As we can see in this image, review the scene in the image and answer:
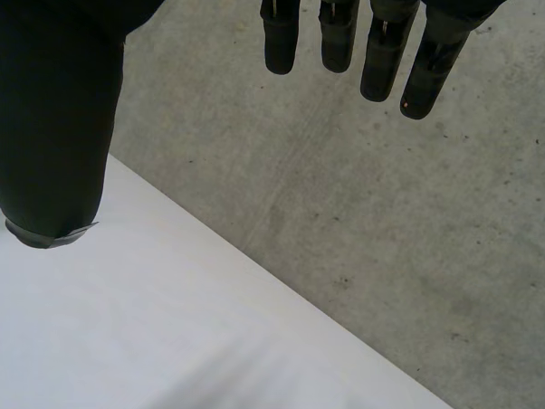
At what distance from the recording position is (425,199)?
2.062 ft

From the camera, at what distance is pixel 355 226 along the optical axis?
2.213ft

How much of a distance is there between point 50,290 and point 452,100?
0.650 metres

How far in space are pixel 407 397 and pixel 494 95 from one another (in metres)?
0.508

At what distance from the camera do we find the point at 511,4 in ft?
1.891

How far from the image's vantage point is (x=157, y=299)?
448 millimetres

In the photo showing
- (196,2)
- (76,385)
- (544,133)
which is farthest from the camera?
(196,2)

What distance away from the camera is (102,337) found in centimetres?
34.9

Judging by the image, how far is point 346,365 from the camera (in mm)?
551

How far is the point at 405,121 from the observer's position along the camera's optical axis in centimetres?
63.9

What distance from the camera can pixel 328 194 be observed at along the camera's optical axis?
0.692 metres

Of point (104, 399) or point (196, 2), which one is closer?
point (104, 399)

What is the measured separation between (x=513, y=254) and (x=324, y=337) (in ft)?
1.103

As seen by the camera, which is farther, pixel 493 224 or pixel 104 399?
pixel 493 224

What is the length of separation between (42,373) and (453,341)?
60.5 cm

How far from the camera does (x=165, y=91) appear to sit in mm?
830

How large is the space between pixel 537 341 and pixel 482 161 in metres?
0.299

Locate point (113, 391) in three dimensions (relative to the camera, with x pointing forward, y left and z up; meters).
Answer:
(0.301, 0.135, -0.159)

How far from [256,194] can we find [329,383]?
1.272 ft

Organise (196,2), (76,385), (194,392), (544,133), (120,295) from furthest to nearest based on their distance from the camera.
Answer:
(196,2) → (544,133) → (120,295) → (194,392) → (76,385)

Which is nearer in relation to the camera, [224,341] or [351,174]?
[224,341]

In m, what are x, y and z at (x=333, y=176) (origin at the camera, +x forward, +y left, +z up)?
(0.688, -0.117, 0.053)

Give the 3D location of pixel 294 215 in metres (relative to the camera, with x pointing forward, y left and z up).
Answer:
(0.718, -0.044, -0.022)
